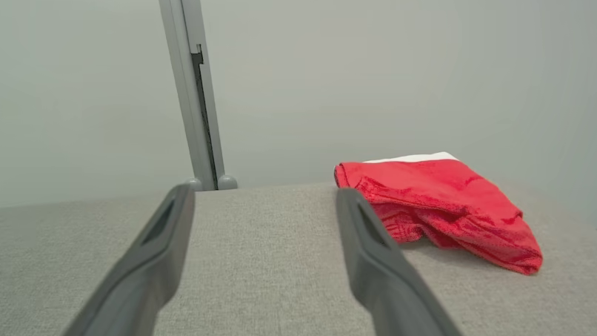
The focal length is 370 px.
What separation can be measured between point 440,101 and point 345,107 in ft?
0.563

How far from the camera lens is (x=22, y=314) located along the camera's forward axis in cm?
24.6

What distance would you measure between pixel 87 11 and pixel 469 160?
2.433 feet

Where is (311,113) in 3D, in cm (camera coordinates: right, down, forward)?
(2.2, -10.1, 67.3)

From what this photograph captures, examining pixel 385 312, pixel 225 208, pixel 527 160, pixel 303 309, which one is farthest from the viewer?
pixel 527 160

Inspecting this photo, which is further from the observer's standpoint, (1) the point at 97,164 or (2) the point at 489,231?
(1) the point at 97,164

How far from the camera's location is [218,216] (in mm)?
370

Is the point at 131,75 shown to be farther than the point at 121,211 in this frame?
Yes

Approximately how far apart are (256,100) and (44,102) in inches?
15.46

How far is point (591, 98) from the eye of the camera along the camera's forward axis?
0.687m

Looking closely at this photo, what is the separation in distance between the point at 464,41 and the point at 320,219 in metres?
0.463

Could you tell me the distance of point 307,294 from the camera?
26.5 cm

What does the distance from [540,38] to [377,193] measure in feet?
1.773

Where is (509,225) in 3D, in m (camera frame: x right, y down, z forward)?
(0.166, 0.046, 0.294)

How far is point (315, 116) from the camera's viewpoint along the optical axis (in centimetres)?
67.6

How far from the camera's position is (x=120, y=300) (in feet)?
0.214

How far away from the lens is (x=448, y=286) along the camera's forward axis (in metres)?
0.271

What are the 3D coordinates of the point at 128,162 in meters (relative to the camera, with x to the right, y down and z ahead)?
(-0.337, -0.012, 0.689)

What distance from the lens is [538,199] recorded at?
39.8cm

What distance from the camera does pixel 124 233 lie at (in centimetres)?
34.4

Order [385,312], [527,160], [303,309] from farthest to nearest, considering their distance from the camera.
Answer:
[527,160]
[303,309]
[385,312]

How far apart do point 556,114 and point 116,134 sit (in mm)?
828

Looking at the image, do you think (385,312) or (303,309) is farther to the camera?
(303,309)
